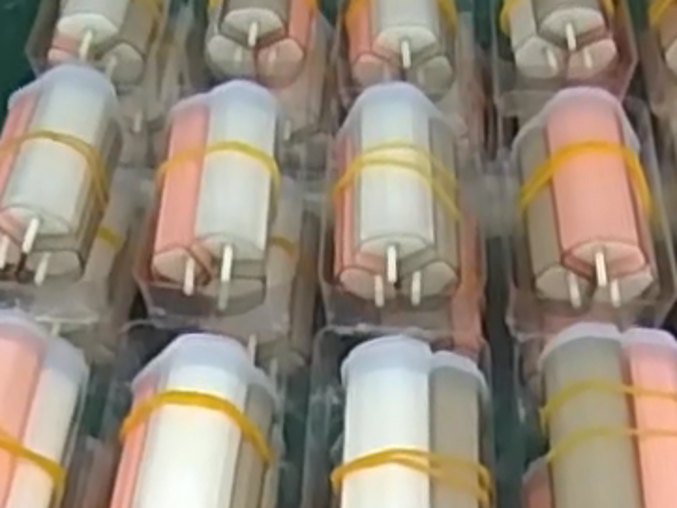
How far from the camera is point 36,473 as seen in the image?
11.42 inches

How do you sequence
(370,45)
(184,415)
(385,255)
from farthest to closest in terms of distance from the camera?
(370,45) → (385,255) → (184,415)

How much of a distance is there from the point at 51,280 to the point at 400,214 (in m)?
0.10

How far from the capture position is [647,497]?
276mm

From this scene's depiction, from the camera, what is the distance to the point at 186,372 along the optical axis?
0.963 ft

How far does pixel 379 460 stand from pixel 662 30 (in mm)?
210

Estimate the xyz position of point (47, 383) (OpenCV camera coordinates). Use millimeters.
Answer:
(-75, 33, 307)

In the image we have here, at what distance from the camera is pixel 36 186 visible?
0.34 m

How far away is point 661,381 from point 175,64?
0.22m

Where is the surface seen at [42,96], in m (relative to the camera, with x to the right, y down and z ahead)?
(-0.091, -0.048, 0.364)

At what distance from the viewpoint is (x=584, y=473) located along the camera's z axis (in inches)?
11.07

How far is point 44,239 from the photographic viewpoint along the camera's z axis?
33.6 centimetres

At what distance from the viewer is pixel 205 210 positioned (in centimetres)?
33.4

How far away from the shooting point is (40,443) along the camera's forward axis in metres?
0.30

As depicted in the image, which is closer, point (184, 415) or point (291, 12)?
point (184, 415)

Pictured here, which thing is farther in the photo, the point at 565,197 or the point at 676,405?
the point at 565,197

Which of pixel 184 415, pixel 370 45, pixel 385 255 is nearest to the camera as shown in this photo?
pixel 184 415

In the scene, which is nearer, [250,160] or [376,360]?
[376,360]

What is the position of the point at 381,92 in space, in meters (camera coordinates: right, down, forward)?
(0.013, -0.049, 0.365)

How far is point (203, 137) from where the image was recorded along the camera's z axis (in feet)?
1.17

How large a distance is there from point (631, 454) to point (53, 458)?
5.52 inches

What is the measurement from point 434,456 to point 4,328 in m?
0.11

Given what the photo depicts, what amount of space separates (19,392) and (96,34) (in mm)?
150
